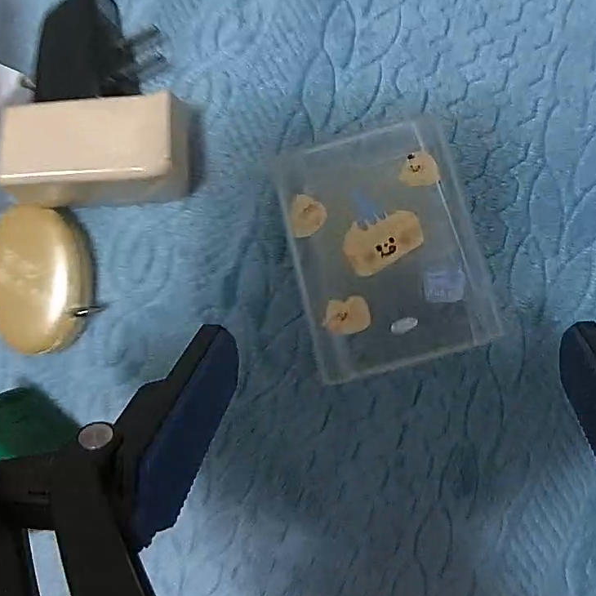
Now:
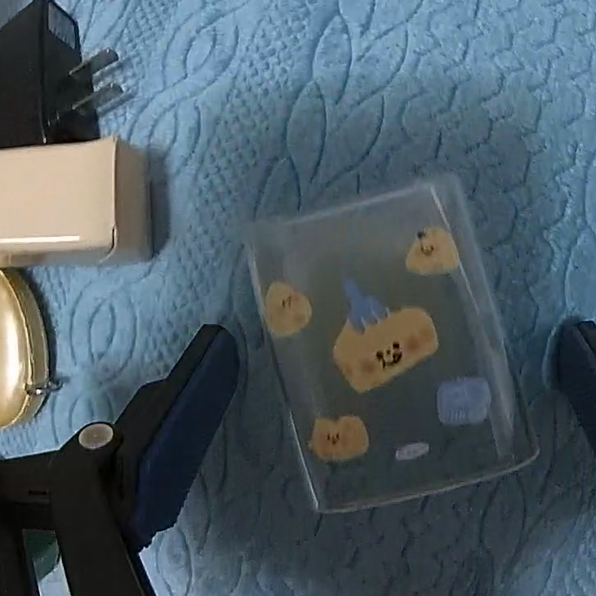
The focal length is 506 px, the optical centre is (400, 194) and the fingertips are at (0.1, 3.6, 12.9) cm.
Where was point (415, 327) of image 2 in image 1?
[406, 226]
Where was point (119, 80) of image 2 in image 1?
[160, 51]
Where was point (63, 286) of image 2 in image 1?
[106, 224]
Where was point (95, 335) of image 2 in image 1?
[136, 263]
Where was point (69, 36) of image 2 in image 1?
[112, 16]
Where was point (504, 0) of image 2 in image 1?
out of view
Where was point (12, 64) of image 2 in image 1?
[67, 34]
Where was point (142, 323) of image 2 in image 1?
[178, 251]
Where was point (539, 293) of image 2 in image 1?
[507, 218]
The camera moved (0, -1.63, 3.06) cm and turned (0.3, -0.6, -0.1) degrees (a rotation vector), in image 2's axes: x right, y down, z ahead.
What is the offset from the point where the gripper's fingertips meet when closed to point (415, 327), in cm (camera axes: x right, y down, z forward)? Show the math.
Match in image 1: (406, 226)
Lens distortion: small
Corrected for the turn = (406, 226) rotated by (-0.3, 0.6, 0.1) degrees = (411, 229)
Disparity in y = 229 - 327 = -98 px
Pixels from centre = 229 - 194 = 35 px
Depth = (focal length * move down - pixels from centre * move ahead) / disparity = (506 * (-1.63) - 35 * 3.06) / (-98) = (-824.78 - 107.1) / (-98) = -931.88 / (-98) = 9.5 cm
Right of the camera = (x - centre x) * depth / focal length = (415 - 400) * 9.5 / 506 = 0.3 cm
Down from the camera = (y - centre y) * depth / focal length = (327 - 194) * 9.5 / 506 = 2.5 cm
From the fingertips = (right, down, depth) - fingertips = (0.3, 2.5, 9.5) - (0.1, 3.6, 12.9) = (0.2, -1.1, -3.4) cm
Between the fingers? no
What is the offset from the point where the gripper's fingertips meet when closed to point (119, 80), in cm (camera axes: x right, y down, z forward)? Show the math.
Match in image 1: (160, 51)
Lens distortion: too large to triangulate
Estimated depth ~ 13.6 cm
Right of the camera ~ -8.7 cm
Down from the camera ~ -3.5 cm
From the fingertips = (right, down, depth) - fingertips = (-8.7, -3.5, 13.6) - (0.1, 3.6, 12.9) = (-8.8, -7.1, 0.7) cm
Between the fingers? no
